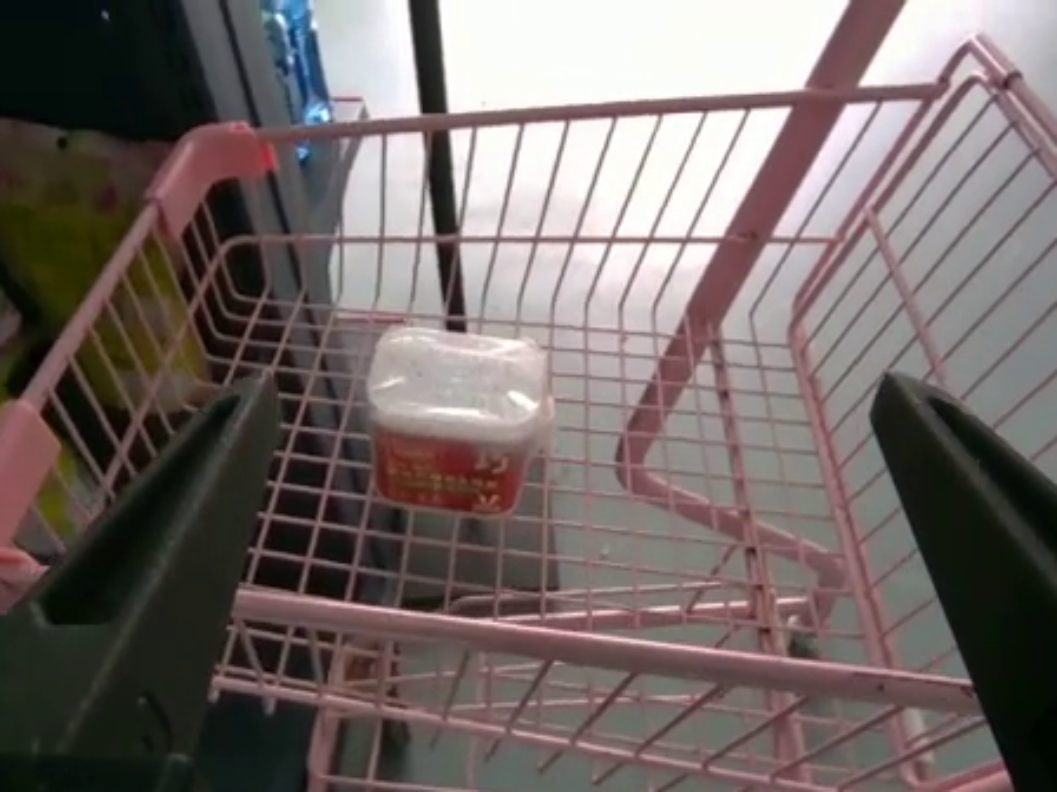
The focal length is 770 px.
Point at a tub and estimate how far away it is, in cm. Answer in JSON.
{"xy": [454, 423], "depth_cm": 36.1}
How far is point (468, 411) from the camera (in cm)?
36.2
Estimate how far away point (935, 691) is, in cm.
22.1
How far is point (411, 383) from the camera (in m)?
0.369
